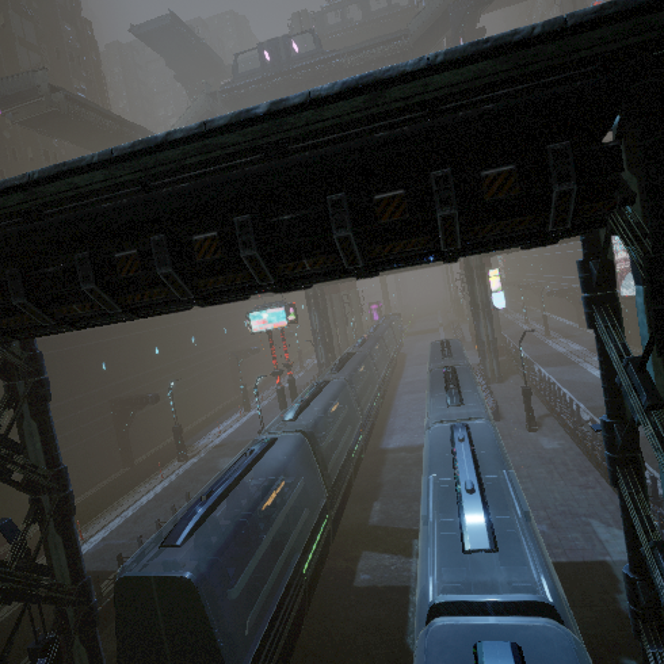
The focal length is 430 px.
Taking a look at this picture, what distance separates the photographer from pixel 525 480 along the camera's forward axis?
64.7 ft

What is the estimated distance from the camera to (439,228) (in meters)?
5.45

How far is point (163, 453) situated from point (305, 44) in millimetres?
52723

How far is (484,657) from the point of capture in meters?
5.66

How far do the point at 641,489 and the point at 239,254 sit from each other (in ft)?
27.2

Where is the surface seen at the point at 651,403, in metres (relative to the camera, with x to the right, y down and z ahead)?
(4.61, 1.01, 6.33)

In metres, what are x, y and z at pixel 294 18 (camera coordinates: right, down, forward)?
(-4.79, -40.26, 53.32)

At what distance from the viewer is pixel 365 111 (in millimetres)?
5302

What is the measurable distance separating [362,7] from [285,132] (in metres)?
61.1

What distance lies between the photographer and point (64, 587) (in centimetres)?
1162

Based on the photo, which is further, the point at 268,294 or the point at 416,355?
the point at 416,355

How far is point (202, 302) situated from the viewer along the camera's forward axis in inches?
276

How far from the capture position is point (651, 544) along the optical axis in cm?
720

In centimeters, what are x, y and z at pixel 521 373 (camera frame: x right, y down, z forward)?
(1536, 325, 3549)

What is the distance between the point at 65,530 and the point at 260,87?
39.7 metres

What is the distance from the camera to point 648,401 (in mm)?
6348

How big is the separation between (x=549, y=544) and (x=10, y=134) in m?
49.7

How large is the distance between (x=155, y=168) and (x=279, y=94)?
40.6 m

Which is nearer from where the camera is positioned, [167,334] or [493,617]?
[493,617]

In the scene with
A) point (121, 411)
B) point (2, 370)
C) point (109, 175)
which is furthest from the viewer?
point (121, 411)

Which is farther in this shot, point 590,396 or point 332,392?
point 590,396

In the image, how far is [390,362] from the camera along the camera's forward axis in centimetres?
4267

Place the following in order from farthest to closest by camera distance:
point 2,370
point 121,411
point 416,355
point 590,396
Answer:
1. point 416,355
2. point 121,411
3. point 590,396
4. point 2,370
